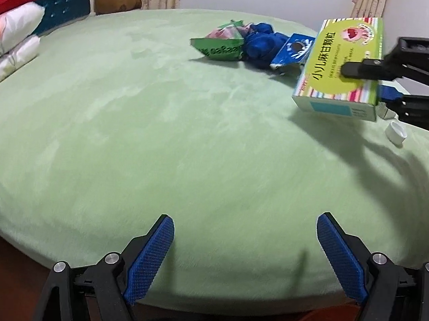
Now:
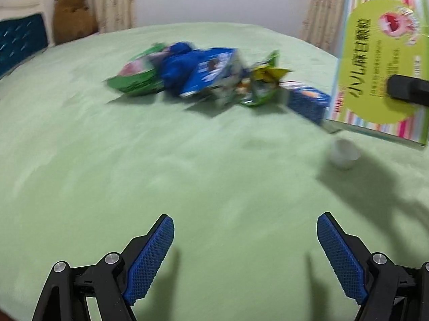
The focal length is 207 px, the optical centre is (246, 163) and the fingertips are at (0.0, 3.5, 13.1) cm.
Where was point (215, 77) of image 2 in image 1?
[301, 57]
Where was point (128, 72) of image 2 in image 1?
[220, 36]
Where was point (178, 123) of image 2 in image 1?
[269, 85]
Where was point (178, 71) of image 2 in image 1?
[267, 46]
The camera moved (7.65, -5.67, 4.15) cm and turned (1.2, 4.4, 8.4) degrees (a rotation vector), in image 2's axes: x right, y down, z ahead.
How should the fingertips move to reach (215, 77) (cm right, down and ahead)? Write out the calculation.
Same point in image 1: (301, 57)
Lens distortion: too large to triangulate
Depth ≈ 23.8 cm
Right of the camera ≈ -3.9 cm
Down from the camera ≈ -10.6 cm
From the fingertips = (right, down, depth) − fingertips = (-3.9, -10.6, 23.8) − (0.0, 3.5, 13.1) = (-3.9, -14.1, 10.7) cm
If I closed now, would that point be between the fingertips? no
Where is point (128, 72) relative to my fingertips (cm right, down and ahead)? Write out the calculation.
Same point in image 1: (220, 36)
Lens distortion: too large to triangulate
Depth ≈ 24.6 cm
Right of the camera ≈ -17.3 cm
Down from the camera ≈ -13.4 cm
From the fingertips = (right, down, depth) − fingertips = (-17.3, -13.4, 24.6) − (0.0, 3.5, 13.1) = (-17.3, -16.9, 11.5) cm
If I closed now, would that point be between the fingertips? no
